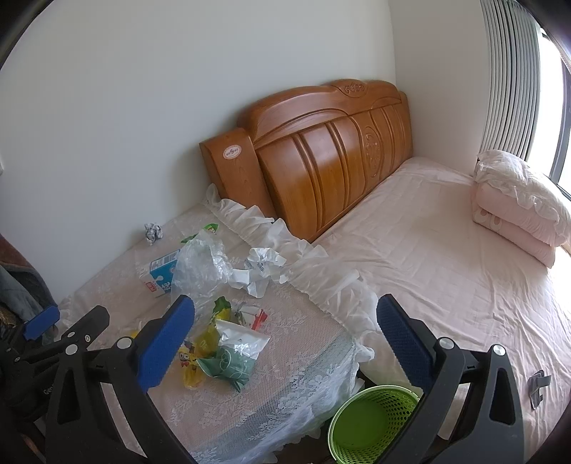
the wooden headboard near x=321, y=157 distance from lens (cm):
78.0
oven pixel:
not in view
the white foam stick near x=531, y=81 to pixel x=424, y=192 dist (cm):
not in the image
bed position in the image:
x=446, y=257
